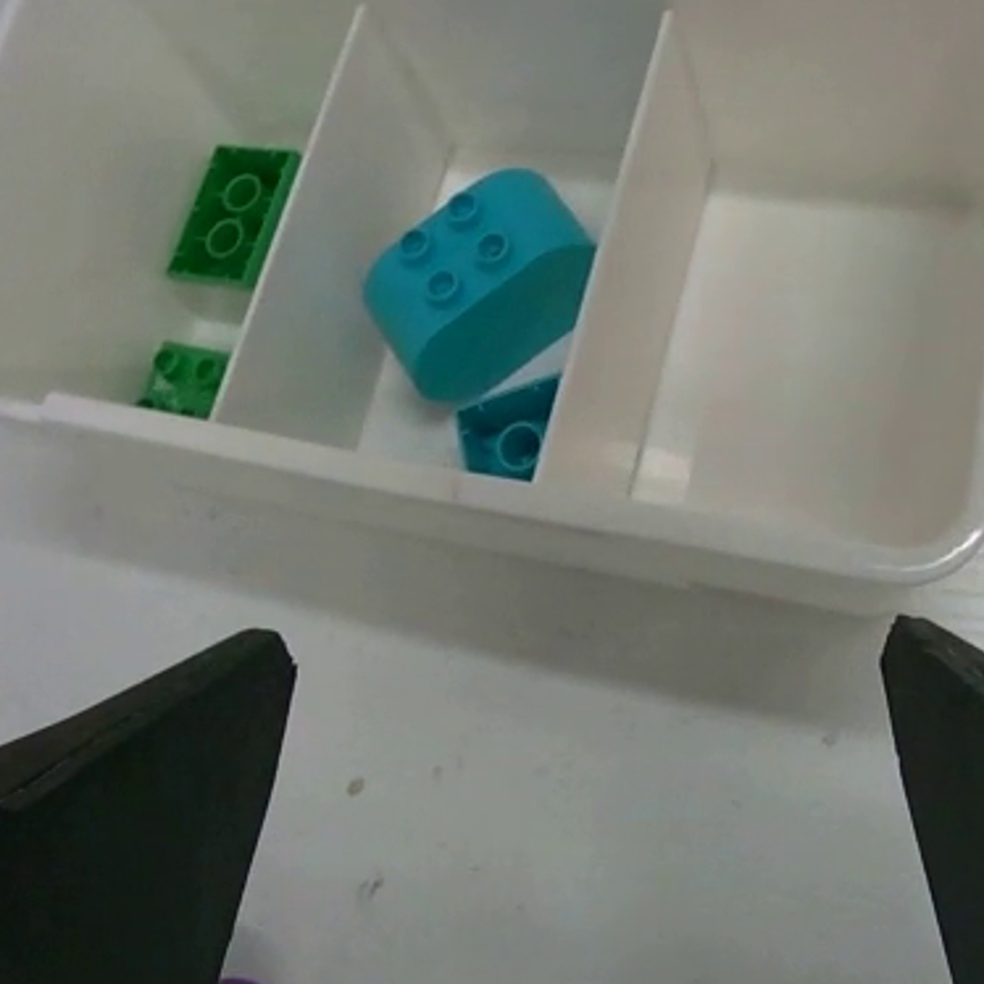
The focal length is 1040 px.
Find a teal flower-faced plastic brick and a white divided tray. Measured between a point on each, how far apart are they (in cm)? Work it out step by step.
Teal flower-faced plastic brick: pixel (477, 288), depth ≈ 26.6 cm
White divided tray: pixel (782, 96), depth ≈ 26.5 cm
Difference in the image plane ≈ 9.2 cm
Depth difference = 26.6 - 26.5 = 0.1 cm
Total distance = √(difference in the image plane² + depth difference²) = √(9.2² + 0.1²) = 9.2 cm
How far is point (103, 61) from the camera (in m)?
0.293
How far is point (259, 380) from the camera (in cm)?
25.8
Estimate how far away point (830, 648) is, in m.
0.264
